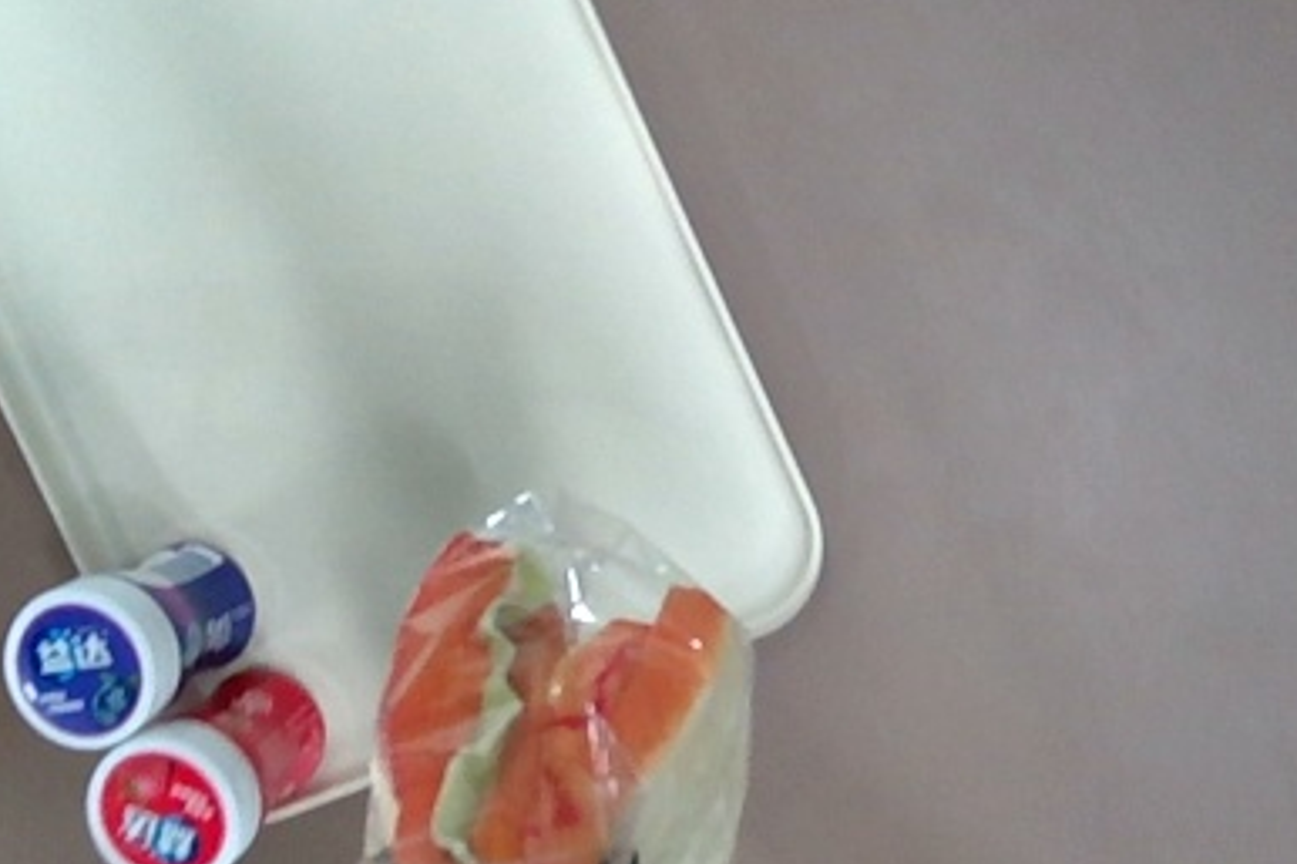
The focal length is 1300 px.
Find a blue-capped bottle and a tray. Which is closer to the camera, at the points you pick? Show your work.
Blue-capped bottle: pixel (105, 647), depth ≈ 41.7 cm
Tray: pixel (220, 42), depth ≈ 46.8 cm
Compare the depths: 41.7 < 46.8
Closer: blue-capped bottle
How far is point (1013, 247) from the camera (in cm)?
43.5
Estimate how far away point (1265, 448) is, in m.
0.43
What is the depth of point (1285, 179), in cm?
41.8
